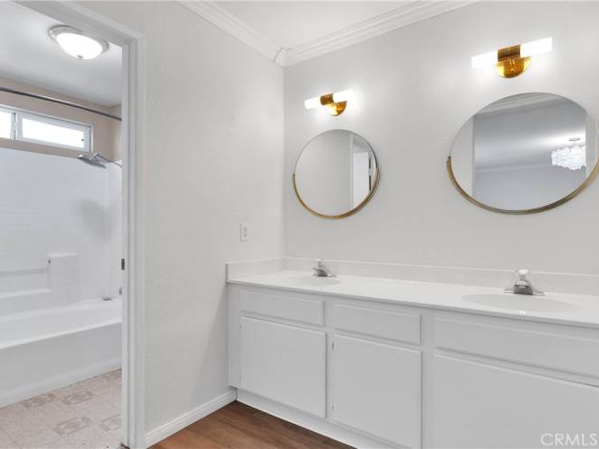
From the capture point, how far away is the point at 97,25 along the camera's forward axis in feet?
5.41

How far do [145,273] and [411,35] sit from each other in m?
2.11

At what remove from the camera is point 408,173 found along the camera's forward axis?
2273mm

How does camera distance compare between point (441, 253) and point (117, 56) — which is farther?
point (117, 56)

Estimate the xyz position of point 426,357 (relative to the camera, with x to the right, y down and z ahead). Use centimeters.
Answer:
(57, 60, 163)

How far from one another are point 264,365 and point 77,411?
118 centimetres

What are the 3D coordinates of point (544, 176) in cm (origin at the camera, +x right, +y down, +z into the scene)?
(125, -25, 188)

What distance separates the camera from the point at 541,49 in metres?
1.79

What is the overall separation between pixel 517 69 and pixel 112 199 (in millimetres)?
3628

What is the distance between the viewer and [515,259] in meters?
1.94

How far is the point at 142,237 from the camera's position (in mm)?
1811

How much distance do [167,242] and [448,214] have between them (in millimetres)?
1614

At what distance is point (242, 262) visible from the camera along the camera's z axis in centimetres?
242

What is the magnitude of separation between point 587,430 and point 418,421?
610 mm

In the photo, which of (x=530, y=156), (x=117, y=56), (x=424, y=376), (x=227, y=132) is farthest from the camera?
(x=117, y=56)

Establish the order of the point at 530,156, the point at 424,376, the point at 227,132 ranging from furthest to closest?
the point at 227,132, the point at 530,156, the point at 424,376

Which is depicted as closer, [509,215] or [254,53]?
[509,215]

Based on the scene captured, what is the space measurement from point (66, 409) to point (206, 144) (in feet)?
6.07

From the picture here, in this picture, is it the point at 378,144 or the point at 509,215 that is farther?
the point at 378,144

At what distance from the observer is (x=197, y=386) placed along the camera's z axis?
2114 mm

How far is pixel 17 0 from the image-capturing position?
1.37m

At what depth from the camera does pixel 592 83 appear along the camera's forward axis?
70.4 inches

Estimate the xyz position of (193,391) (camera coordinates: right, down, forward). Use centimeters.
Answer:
(-62, 98, 209)
